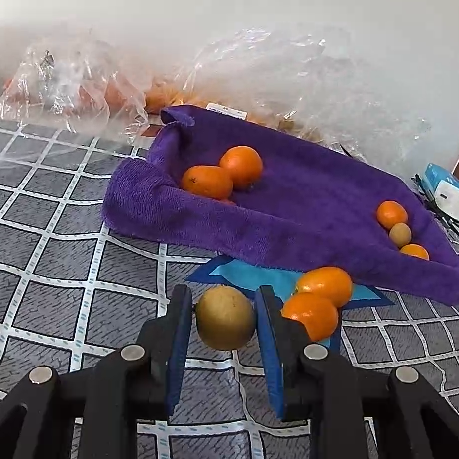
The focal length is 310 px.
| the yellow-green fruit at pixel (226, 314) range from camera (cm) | 10.3 |
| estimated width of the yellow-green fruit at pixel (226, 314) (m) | 0.021 |
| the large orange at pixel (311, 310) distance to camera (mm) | 170 |
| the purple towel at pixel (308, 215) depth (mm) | 294 |
